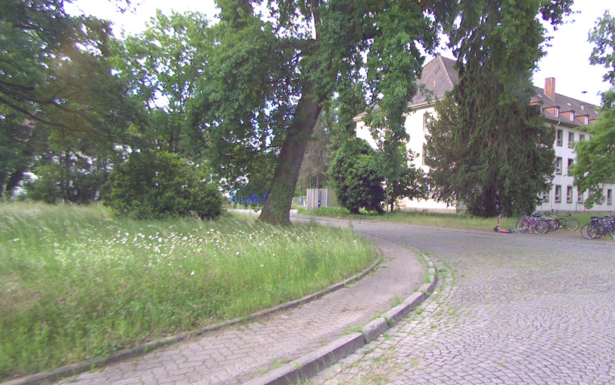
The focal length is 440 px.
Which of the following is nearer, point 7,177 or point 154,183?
point 154,183

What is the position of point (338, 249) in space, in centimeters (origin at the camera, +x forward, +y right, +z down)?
(973, 71, 122)

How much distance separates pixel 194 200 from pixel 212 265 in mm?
16515

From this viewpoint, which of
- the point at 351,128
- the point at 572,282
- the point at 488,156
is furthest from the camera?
the point at 488,156

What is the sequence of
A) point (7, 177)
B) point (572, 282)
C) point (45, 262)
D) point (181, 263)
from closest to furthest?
point (45, 262)
point (181, 263)
point (572, 282)
point (7, 177)

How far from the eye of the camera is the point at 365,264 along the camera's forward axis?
929 cm

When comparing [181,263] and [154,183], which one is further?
[154,183]

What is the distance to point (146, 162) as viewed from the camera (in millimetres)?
21520

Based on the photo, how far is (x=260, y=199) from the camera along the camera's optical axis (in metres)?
21.7

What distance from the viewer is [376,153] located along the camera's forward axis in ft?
43.0

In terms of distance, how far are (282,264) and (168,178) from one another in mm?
19840

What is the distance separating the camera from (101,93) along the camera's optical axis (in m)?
16.1

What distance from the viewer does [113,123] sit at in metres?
22.2

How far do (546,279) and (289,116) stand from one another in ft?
38.0

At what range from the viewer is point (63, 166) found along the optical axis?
40801 millimetres

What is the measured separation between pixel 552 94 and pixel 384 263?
214 ft

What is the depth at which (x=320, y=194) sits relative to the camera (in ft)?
166

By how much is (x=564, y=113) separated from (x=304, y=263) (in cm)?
6141

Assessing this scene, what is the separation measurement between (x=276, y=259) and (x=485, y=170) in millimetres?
25080

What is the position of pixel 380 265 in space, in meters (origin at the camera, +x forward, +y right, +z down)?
(10.13, 1.72, 1.63)

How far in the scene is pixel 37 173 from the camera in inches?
1444

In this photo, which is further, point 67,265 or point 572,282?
point 572,282

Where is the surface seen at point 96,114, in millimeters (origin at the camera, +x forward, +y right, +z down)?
(22560, -10519, -3734)
